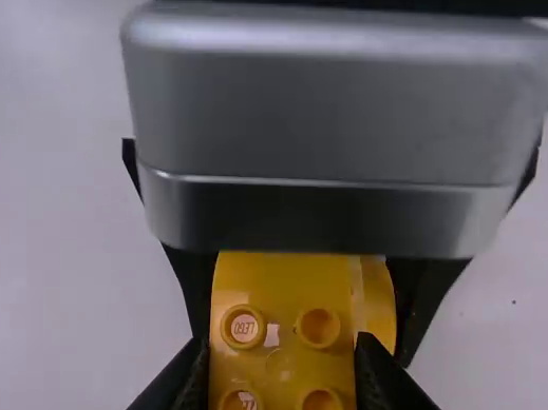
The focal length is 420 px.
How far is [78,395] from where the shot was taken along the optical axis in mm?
145

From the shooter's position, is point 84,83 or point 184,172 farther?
point 84,83

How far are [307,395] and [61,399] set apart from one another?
0.348ft

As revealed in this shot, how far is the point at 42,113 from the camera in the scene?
0.201 metres

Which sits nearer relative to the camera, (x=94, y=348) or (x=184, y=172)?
(x=184, y=172)

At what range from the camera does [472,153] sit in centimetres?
4.1

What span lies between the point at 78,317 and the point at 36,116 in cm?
10.4

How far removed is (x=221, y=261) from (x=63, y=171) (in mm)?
122

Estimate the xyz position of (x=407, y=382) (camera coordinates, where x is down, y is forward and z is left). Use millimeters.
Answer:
(30, 68, -22)

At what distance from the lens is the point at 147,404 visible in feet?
0.209

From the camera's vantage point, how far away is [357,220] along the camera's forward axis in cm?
4.7

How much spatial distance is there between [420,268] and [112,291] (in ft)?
0.377

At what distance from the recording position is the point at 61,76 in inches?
8.34

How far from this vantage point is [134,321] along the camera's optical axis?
15.7 cm

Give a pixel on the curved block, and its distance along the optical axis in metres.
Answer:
(280, 365), 0.087 metres

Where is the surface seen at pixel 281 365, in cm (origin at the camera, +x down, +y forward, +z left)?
(3.4, 8.7, -0.2)

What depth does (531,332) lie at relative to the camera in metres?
0.157

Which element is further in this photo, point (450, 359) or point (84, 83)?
point (84, 83)
